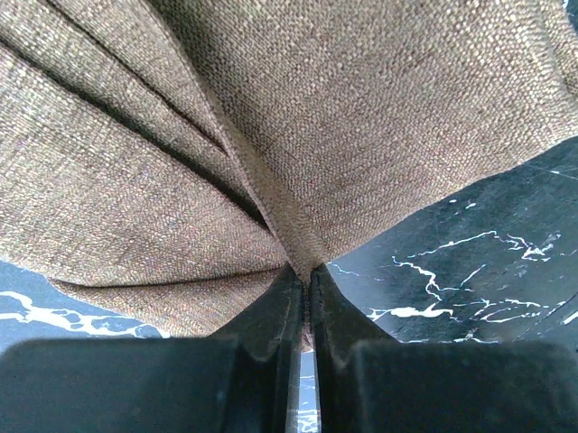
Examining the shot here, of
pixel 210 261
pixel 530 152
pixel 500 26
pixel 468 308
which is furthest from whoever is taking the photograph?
pixel 468 308

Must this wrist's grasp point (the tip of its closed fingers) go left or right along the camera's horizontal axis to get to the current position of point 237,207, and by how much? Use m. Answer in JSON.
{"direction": "left", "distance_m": 0.022}

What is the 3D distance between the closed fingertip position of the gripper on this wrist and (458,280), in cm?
7.8

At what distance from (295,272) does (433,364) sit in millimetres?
95

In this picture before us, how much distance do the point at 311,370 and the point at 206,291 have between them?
0.355 feet

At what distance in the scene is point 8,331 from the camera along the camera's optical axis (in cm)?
17.2

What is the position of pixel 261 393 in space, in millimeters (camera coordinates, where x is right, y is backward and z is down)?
(-3, -49, 22)

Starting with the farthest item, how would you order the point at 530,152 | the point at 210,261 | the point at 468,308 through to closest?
the point at 468,308, the point at 210,261, the point at 530,152

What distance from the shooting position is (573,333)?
237 millimetres

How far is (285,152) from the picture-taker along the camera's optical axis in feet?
0.361

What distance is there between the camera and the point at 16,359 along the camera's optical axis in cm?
3.4

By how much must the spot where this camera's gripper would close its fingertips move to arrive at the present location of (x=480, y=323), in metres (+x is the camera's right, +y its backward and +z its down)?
(0.100, -0.060, 0.040)

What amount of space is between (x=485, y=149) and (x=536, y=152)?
0.014 m

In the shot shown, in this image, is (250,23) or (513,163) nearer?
(250,23)

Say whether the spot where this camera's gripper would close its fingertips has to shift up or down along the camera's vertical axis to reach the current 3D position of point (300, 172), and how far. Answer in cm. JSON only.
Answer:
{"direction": "up", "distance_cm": 3.2}

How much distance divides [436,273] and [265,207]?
9.7 centimetres

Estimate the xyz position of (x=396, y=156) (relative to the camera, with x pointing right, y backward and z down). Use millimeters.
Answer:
(31, -112, -17)

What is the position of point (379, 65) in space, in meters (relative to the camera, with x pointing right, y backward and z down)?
(0.022, -0.092, -0.036)

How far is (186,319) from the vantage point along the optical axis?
0.156 metres

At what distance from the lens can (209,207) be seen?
0.119m

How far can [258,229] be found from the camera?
0.420ft

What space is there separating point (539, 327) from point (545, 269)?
2.72 inches

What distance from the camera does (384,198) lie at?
0.123 metres

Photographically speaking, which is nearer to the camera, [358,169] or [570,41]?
[570,41]

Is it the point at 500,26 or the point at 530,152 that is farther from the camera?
the point at 530,152

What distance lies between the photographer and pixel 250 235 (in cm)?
13.0
